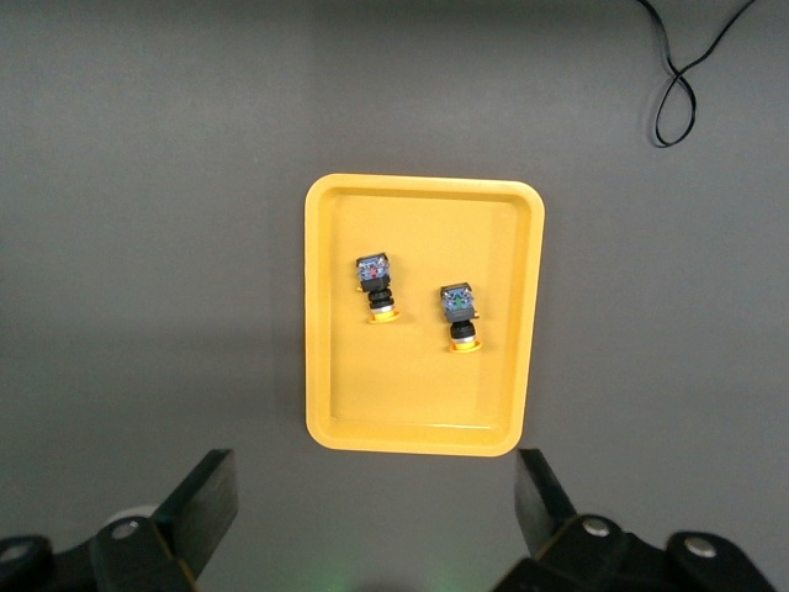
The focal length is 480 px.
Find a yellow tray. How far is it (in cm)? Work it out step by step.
Position in the image: (387, 387)
Opposite edges: (414, 451), (426, 178)
Size in the image = √((426 - 414)² + (451 - 178)²) = 273 px
Physical size ≈ 33.0 cm
Depth = focal length × physical size / size in the image = 480 × 33.0 / 273 = 58.0 cm
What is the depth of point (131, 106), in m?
0.538
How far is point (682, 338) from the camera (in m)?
0.575
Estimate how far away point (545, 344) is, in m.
0.583
